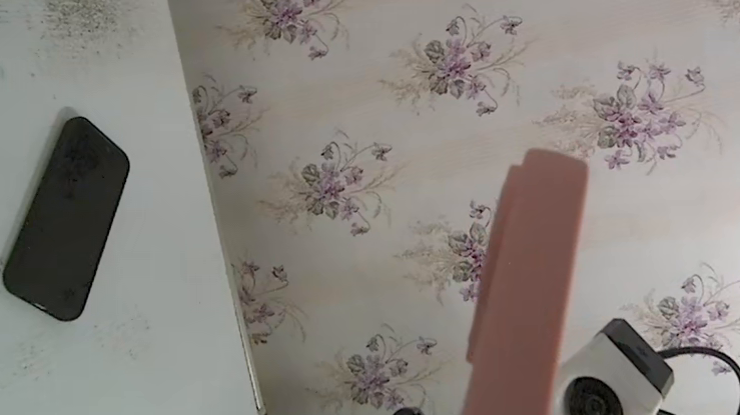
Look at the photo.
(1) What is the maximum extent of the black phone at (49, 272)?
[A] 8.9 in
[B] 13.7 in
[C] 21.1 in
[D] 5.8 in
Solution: D
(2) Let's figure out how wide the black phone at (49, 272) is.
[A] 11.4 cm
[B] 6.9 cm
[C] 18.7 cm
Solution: B
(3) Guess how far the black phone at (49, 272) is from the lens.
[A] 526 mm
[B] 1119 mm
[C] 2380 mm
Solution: A
